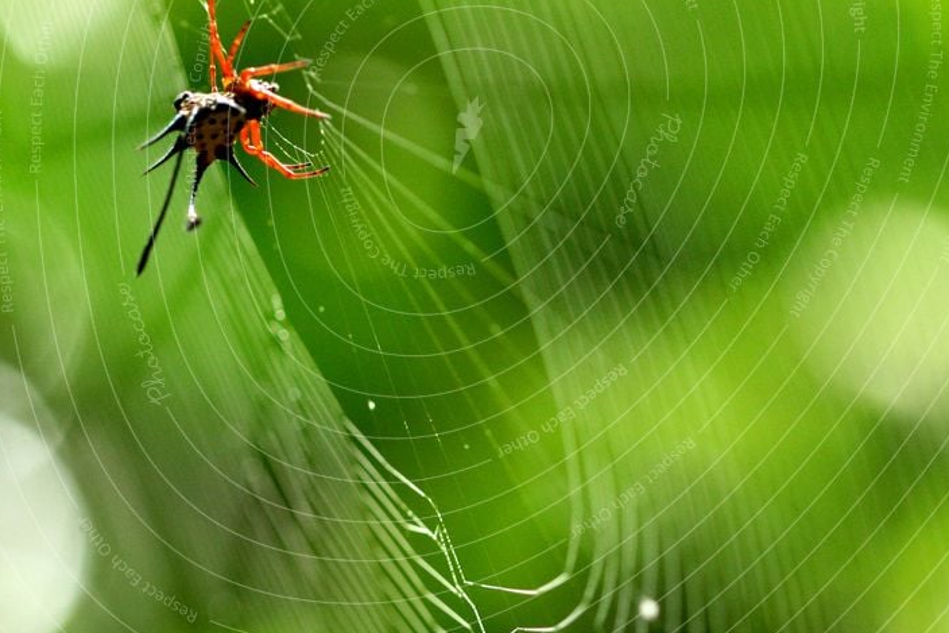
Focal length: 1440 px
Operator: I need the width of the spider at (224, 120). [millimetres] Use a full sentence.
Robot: To fit around the spider at (224, 120), the fingers should spread 12 mm.
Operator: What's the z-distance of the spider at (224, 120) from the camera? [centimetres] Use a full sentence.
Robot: The z-distance from the camera to the spider at (224, 120) is 9.9 cm.
